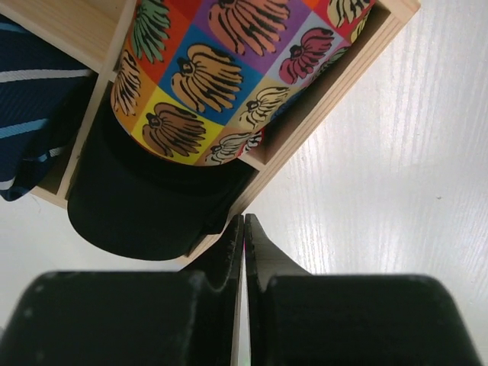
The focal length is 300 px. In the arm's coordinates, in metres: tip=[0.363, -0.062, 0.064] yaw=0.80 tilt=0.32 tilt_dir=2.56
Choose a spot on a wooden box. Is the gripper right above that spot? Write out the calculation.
Wooden box: at (320, 103)
Spot straight below the gripper: (249, 165)
Gap right in the image ≈ 0.031 m
Gap up in the image ≈ 0.061 m
Image right, in the arm's axes = (cos(yaw), sin(yaw)) = (cos(0.80), sin(0.80)) = (0.697, 0.717)
Image up, in the arm's axes = (-sin(yaw), cos(yaw)) = (-0.717, 0.697)
Move = gap right * image right + gap up * image up = 0.031 * (0.697, 0.717) + 0.061 * (-0.717, 0.697) = (-0.022, 0.065) m
New position = tip + move = (0.363, -0.062) + (-0.022, 0.065) = (0.341, 0.003) m
Distance to move = sqrt((-0.022)^2 + 0.065^2) = 0.069 m
Lined up (within 0.02 m)? 0.069 >= 0.02, so no
